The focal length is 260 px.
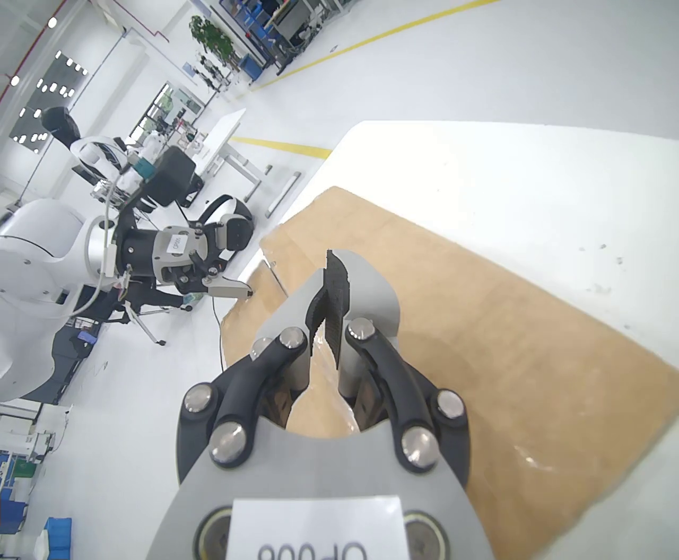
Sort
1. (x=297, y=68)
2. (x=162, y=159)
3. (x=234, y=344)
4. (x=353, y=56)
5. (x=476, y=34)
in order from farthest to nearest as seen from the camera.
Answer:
(x=297, y=68)
(x=353, y=56)
(x=476, y=34)
(x=234, y=344)
(x=162, y=159)

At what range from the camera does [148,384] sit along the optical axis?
7.507 ft

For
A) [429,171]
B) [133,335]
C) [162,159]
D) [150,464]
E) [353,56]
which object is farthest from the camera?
[133,335]

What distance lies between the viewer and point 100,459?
232.3 centimetres

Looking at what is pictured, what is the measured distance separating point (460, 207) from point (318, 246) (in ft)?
0.784

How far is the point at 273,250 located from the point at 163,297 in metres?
2.271

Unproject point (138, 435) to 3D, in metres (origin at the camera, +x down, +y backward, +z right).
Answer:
(1.334, -2.022, -1.566)

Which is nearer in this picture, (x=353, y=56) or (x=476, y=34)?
(x=476, y=34)

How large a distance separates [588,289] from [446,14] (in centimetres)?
260.1

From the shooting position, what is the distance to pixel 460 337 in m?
0.139

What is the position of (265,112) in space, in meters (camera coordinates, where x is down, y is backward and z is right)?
(-2.508, -3.851, -0.977)

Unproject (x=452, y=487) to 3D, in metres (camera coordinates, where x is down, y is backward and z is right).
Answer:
(0.045, -0.051, 0.026)

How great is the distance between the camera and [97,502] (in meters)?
2.039

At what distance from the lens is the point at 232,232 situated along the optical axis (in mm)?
363

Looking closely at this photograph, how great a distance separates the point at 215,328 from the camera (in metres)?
1.956

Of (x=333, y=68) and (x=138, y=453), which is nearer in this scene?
(x=138, y=453)

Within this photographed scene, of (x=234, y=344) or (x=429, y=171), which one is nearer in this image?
(x=234, y=344)

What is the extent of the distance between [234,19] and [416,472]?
20.829 ft

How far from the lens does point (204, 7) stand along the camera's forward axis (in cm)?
417.9

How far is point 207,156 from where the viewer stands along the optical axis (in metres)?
1.881

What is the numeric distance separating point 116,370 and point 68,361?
1.958 m

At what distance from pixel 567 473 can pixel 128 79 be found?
8126 millimetres

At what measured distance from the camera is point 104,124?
5245mm
